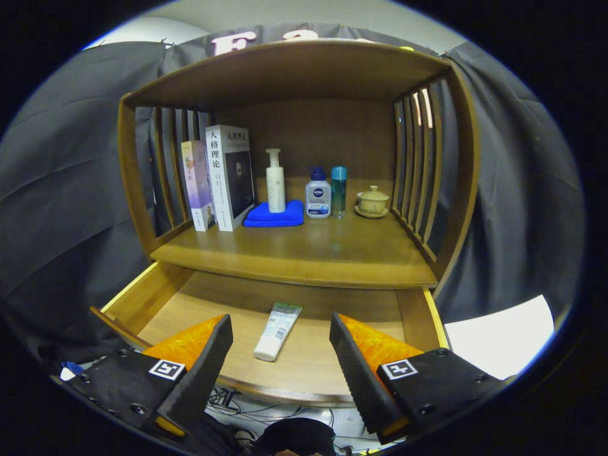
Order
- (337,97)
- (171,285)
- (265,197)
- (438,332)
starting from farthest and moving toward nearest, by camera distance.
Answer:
(265,197) → (337,97) → (171,285) → (438,332)

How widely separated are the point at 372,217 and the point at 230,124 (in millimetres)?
505

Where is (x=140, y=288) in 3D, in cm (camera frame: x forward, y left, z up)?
(28.3, 30.5, -12.8)

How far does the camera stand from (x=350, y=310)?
1.155ft

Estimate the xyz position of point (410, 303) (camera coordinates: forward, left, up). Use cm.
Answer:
(29.5, -18.3, -14.1)

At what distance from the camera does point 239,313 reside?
1.133 ft

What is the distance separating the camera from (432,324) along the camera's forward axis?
0.666 feet

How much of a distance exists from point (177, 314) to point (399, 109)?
0.752 meters

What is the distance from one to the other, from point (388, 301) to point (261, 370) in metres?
0.276

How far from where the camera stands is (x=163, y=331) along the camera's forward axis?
0.270 metres

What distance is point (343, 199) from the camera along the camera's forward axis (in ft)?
1.610

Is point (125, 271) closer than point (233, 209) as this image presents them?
No

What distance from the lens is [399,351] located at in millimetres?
81

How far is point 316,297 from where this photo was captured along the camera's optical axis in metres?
0.393

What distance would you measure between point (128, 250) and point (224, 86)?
2.838 feet

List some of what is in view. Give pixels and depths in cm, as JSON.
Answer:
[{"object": "wooden cabinet", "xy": [293, 158], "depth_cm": 54.9}, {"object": "pump bottle", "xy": [275, 180], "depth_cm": 48.3}, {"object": "lidded cup", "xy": [372, 201], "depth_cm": 47.4}, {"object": "white tube", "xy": [277, 329], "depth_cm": 28.9}, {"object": "countertop", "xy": [306, 253], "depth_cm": 34.7}, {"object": "blue cloth", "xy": [275, 220], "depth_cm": 46.0}]

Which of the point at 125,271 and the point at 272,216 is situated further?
the point at 125,271

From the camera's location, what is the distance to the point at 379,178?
1.759 ft
